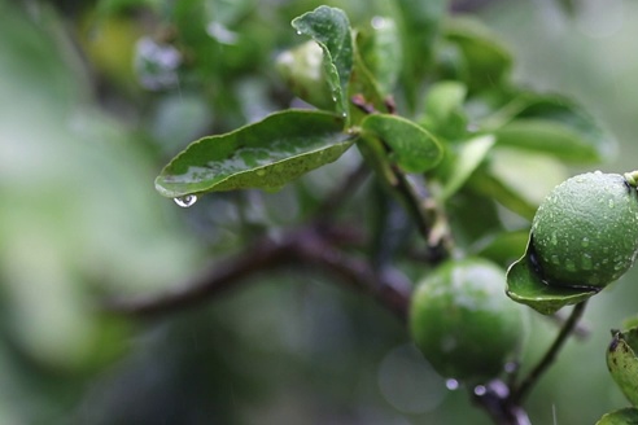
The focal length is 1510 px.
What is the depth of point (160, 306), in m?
0.79
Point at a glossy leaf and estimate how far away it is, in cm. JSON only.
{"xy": [257, 154], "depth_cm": 49.0}
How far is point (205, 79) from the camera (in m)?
0.68
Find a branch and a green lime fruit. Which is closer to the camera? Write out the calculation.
Branch: at (274, 261), depth ≈ 74.7 cm
Green lime fruit: at (466, 320), depth ≈ 53.3 cm
Compare the depths: 53.3 < 74.7
Closer to the camera: green lime fruit
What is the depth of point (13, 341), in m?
0.81
